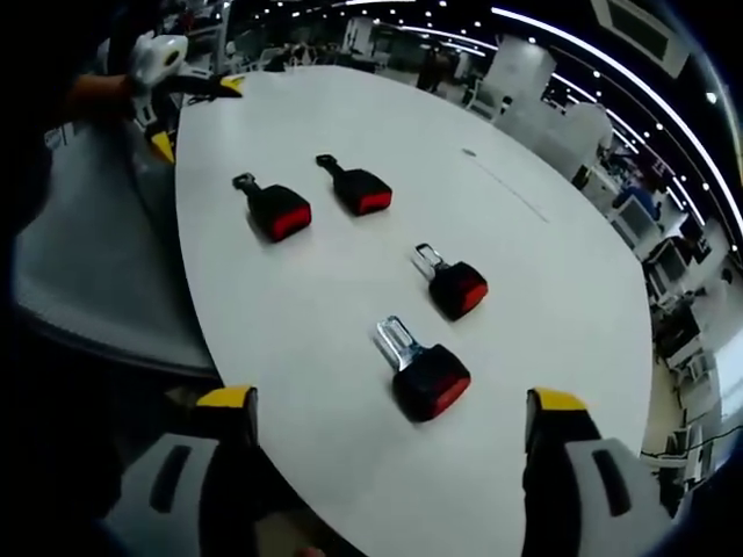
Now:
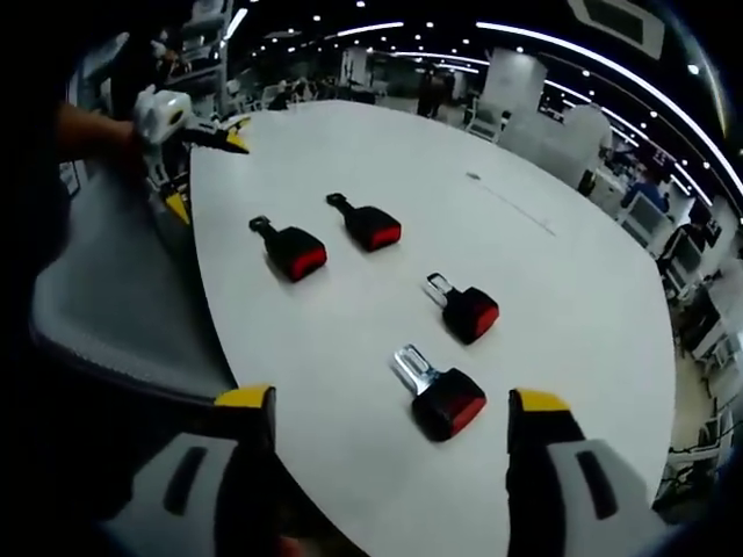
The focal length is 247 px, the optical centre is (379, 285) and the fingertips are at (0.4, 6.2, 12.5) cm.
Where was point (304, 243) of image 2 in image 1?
[289, 202]
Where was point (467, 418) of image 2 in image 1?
[450, 398]
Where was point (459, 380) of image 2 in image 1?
[444, 357]
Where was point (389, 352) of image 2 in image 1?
[371, 322]
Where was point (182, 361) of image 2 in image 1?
[153, 325]
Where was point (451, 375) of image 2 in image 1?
[435, 352]
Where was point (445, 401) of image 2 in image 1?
[429, 379]
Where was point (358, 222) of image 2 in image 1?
[347, 185]
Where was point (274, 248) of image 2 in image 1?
[257, 207]
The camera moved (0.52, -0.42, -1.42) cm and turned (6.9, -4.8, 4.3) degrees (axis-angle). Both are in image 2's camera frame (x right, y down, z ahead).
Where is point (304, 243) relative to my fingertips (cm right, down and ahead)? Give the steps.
Match in image 1: (289, 202)
Lens distortion: small
With the camera's turn undone = (289, 202) rotated by (-6.9, 4.8, -4.3) degrees = (310, 241)
Shift in x = 310 − 304 = 6 px, too small to triangulate
Depth by eye ≈ 26.0 cm
Right of the camera ≈ -8.2 cm
Down from the camera ≈ -4.7 cm
Offset = (right, down, depth) − fingertips = (-8.2, -4.7, 26.0) − (0.4, 6.2, 12.5) = (-8.6, -10.9, 13.5) cm
Between the fingers? no
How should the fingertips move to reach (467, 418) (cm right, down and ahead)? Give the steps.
Match in image 1: (450, 398)
Lens distortion: too large to triangulate
Depth by eye ≈ 16.0 cm
Right of the camera ≈ 6.7 cm
Down from the camera ≈ 10.2 cm
Offset = (right, down, depth) − fingertips = (6.7, 10.2, 16.0) − (0.4, 6.2, 12.5) = (6.3, 4.0, 3.5) cm
Between the fingers? no
